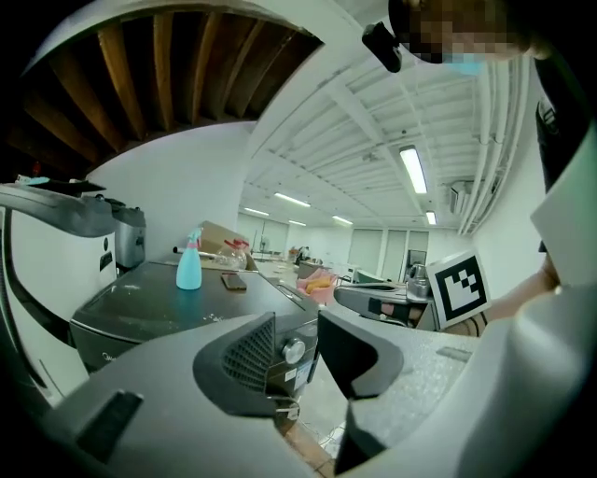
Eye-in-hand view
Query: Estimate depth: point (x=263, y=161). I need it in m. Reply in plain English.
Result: Around 2.60 m.
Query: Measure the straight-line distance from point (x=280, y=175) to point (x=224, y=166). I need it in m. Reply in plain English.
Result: Looks like 2.11 m.
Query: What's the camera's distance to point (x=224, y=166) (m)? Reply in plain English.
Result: The camera is 1.51 m from point (x=224, y=166).
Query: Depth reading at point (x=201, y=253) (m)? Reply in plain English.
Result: About 0.90 m.
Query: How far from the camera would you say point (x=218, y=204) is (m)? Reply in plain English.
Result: Approximately 1.56 m.
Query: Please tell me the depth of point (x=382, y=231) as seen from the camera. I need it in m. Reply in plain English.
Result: Looks like 5.19 m.
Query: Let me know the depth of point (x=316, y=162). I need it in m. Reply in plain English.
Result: Point (x=316, y=162) sits about 2.63 m away.
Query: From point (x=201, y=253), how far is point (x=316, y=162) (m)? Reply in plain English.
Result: Estimated: 2.64 m.
